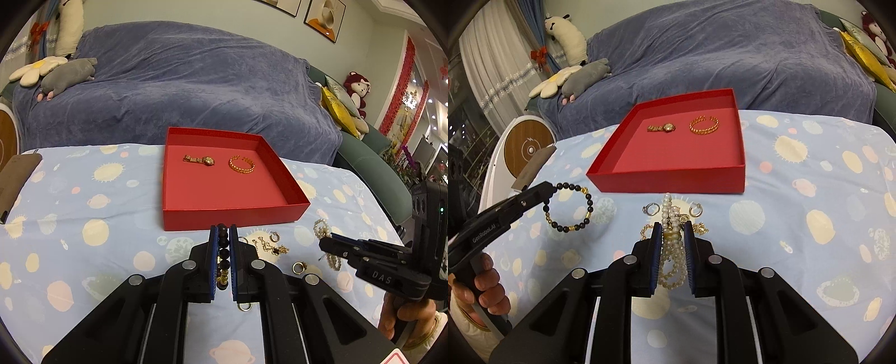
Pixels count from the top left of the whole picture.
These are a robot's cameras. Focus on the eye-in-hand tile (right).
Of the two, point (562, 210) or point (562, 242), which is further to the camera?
point (562, 210)

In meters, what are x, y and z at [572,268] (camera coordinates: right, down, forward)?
(-0.151, 0.131, 0.204)

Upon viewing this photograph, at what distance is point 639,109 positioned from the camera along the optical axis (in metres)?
0.406

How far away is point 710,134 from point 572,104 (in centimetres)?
110.0

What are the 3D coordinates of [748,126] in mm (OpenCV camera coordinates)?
(148, -109, 301)

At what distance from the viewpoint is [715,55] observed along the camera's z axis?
2.379 ft

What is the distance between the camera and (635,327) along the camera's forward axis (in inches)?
5.42

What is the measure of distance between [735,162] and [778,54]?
85.8 centimetres

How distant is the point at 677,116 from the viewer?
1.275ft

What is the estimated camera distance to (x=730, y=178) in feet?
0.637

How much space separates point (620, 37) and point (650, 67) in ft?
1.902

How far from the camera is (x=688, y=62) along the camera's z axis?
29.29 inches

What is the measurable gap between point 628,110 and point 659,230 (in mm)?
889

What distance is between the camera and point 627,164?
0.325 meters

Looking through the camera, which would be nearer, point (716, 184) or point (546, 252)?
point (716, 184)

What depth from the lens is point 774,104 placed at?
0.611m

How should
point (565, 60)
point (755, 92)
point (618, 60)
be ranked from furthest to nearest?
point (565, 60), point (618, 60), point (755, 92)
